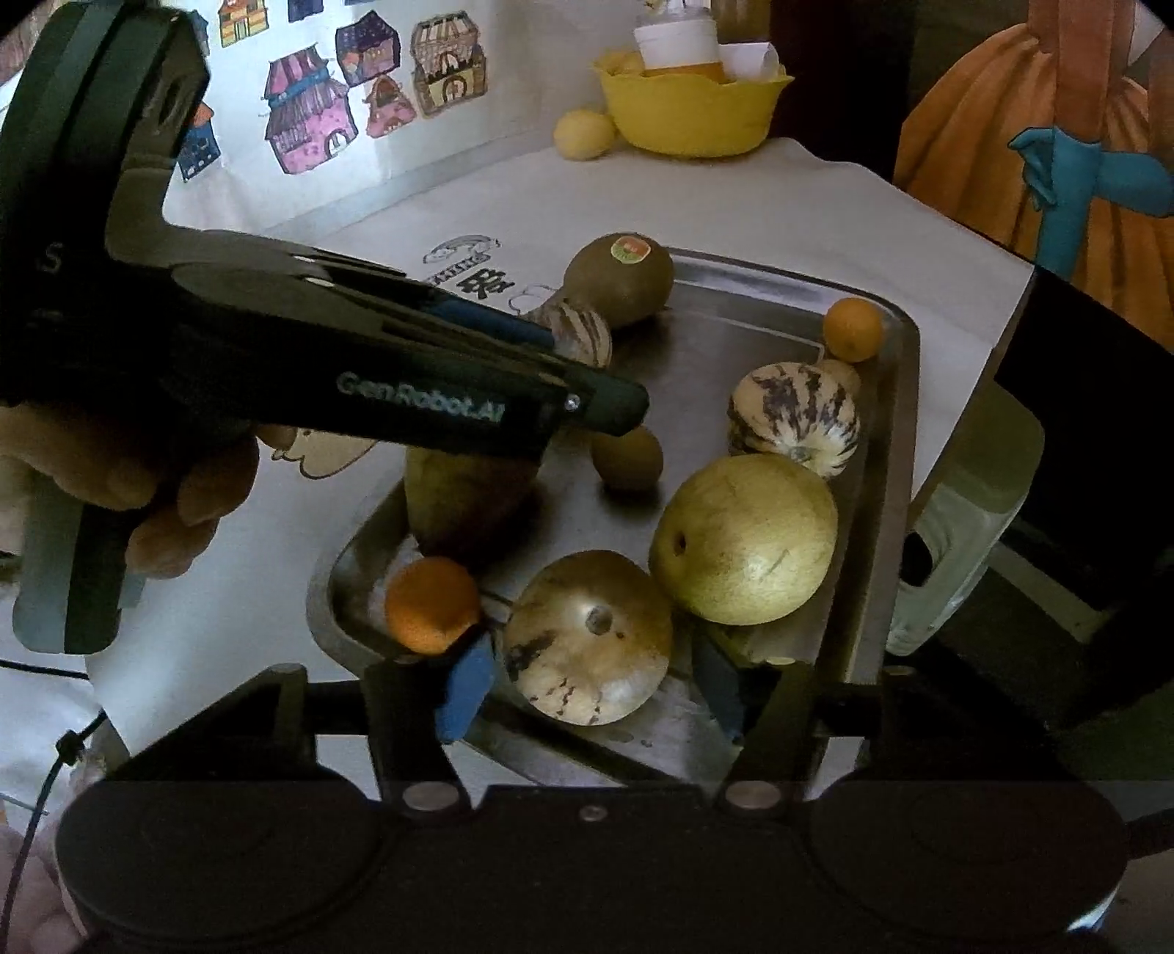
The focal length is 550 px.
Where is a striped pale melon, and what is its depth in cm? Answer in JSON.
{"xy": [588, 639], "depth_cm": 14.2}
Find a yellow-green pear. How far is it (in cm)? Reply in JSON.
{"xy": [745, 540], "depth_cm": 14.7}
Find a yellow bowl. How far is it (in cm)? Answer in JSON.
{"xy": [690, 111], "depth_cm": 39.9}
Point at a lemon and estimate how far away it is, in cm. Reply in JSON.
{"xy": [584, 134], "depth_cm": 45.1}
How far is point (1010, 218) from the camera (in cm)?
49.6
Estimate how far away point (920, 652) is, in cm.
76.4
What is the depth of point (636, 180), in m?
0.432
